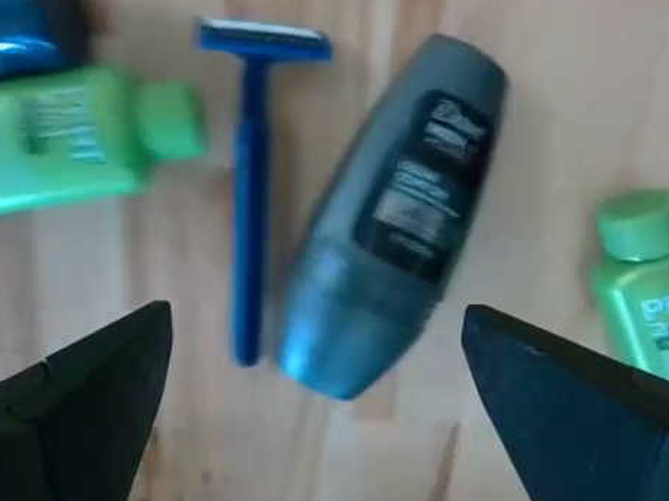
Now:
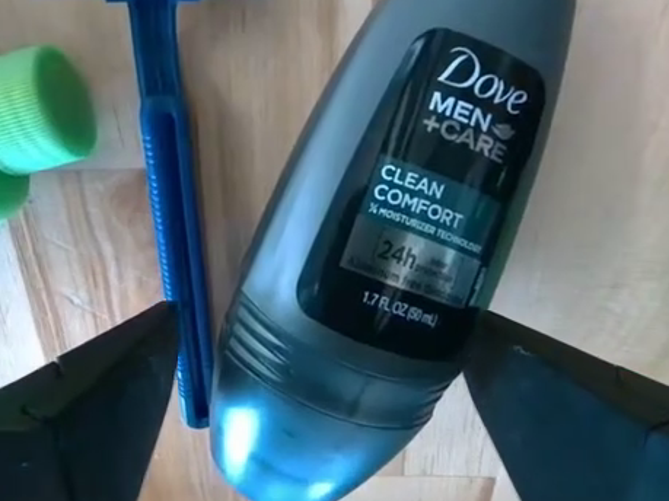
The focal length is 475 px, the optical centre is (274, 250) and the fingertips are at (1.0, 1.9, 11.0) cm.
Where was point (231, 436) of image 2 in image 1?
[293, 337]
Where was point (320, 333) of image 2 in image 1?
[363, 255]
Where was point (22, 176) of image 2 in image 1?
[158, 164]
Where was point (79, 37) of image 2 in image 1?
[205, 78]
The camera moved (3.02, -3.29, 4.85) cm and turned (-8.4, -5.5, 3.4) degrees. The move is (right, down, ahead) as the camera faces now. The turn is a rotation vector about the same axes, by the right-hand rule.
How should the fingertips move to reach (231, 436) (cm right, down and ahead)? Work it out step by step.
Same point in image 1: (293, 337)
Lens distortion: small
Corrected for the turn = (293, 337) rotated by (8.4, 5.5, -3.4) degrees = (341, 264)
Parallax in y = 264 - 436 = -172 px
Pixels from centre = 264 - 250 = 14 px
Depth = (focal length * move down - pixels from centre * move ahead) / parallax = (475 * (-3.29) - 14 * 4.85) / (-172) = (-1562.75 - 67.9) / (-172) = -1630.65 / (-172) = 9.5 cm
Right of the camera = (x - centre x) * depth / focal length = (231 - 274) * 9.5 / 475 = -0.9 cm
Down from the camera = (y - centre y) * depth / focal length = (436 - 250) * 9.5 / 475 = 3.7 cm
Offset = (right, down, depth) - fingertips = (-0.9, 3.7, 9.5) - (1.0, 1.9, 11.0) = (-1.9, 1.8, -1.5) cm
Between the fingers? maybe
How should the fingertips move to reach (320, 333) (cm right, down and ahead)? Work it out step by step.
Same point in image 1: (363, 255)
Lens distortion: small
Corrected for the turn = (363, 255) rotated by (8.4, 5.5, -3.4) degrees = (410, 177)
Parallax in y = 177 - 333 = -156 px
Pixels from centre = 177 - 250 = -73 px
Depth = (focal length * move down - pixels from centre * move ahead) / parallax = (475 * (-3.29) - (-73) * 4.85) / (-156) = (-1562.75 - (-354.05)) / (-156) = -1208.7 / (-156) = 7.7 cm
Right of the camera = (x - centre x) * depth / focal length = (320 - 274) * 7.7 / 475 = 0.7 cm
Down from the camera = (y - centre y) * depth / focal length = (333 - 250) * 7.7 / 475 = 1.3 cm
Offset = (right, down, depth) - fingertips = (0.7, 1.3, 7.7) - (1.0, 1.9, 11.0) = (-0.3, -0.6, -3.3) cm
Between the fingers? maybe
